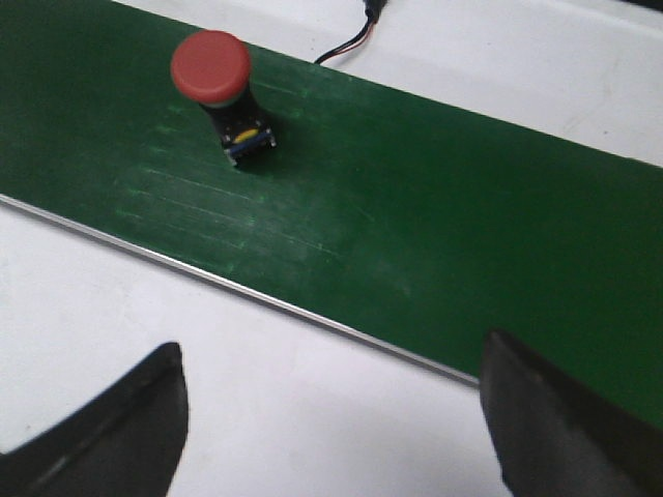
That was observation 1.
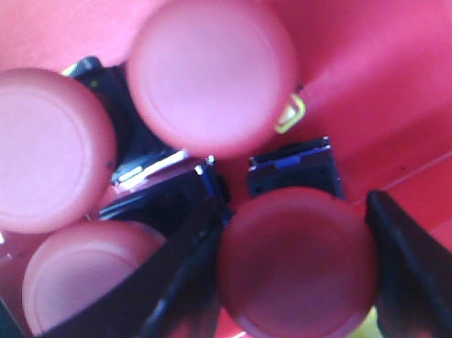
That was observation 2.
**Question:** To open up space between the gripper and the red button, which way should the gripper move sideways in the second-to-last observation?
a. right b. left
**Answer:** a.

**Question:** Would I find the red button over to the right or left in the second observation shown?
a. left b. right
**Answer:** b.

